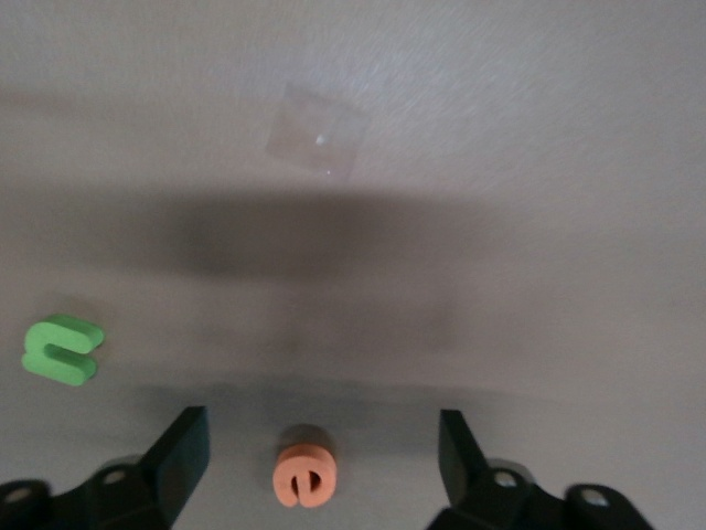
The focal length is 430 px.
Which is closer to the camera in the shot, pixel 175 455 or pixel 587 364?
pixel 175 455

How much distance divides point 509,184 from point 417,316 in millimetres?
57

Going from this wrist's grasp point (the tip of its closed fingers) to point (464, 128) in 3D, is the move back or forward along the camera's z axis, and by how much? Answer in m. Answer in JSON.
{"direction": "back", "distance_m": 0.021}

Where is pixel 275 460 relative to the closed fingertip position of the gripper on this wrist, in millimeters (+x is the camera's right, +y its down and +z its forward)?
(-23, 22, 14)

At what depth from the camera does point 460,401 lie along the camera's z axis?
0.169 metres

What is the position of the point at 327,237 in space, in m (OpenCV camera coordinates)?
(-0.010, -0.010, 0.154)

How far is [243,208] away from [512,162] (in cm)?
9.5

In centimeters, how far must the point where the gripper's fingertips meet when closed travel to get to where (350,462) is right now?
2.7

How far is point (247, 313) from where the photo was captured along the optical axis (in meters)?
0.161

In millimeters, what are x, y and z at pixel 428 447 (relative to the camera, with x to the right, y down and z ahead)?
(30, 74, 175)

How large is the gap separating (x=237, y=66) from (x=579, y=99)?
0.114 m

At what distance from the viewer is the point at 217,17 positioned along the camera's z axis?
0.136 meters

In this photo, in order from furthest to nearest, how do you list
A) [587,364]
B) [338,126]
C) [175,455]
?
[587,364] → [338,126] → [175,455]

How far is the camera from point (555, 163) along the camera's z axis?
146 mm

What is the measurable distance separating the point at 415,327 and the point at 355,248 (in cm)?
3.8

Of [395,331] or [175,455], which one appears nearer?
[175,455]

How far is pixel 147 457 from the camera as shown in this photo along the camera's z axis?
11.7 cm

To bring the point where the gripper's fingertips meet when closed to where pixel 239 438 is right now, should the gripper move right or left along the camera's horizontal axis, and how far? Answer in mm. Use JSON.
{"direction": "left", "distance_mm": 37}

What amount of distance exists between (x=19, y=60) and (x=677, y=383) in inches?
10.41

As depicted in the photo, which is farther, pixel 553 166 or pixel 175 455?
pixel 553 166

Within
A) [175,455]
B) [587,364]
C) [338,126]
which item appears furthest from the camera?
[587,364]

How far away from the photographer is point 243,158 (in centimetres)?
14.7

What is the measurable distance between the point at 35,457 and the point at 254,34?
192mm

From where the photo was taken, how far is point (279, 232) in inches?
6.04

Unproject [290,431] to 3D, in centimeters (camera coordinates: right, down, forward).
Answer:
(-2.7, 6.7, 17.4)

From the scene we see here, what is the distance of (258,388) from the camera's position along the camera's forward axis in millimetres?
169

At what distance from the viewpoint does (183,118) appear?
14.4 cm
